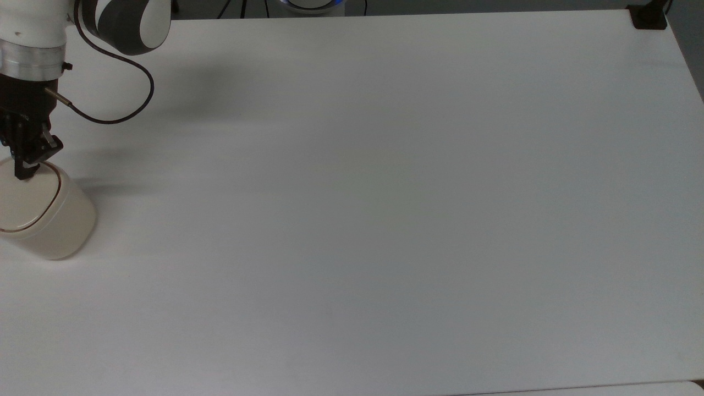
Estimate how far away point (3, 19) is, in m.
0.591
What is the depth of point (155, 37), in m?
0.672
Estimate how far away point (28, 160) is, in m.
0.713
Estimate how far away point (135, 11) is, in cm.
63.6
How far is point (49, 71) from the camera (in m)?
0.647
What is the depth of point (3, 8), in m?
0.582
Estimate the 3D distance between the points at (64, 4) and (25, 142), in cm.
21.9
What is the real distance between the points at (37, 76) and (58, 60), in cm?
3.4
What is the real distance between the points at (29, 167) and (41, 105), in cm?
12.2
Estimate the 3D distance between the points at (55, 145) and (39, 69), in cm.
11.4
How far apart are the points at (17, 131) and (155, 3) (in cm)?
27.0
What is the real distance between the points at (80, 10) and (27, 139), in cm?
20.2
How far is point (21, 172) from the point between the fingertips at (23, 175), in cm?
1.6
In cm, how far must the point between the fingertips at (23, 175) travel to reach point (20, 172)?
1.9
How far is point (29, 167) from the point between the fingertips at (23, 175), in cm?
2.8
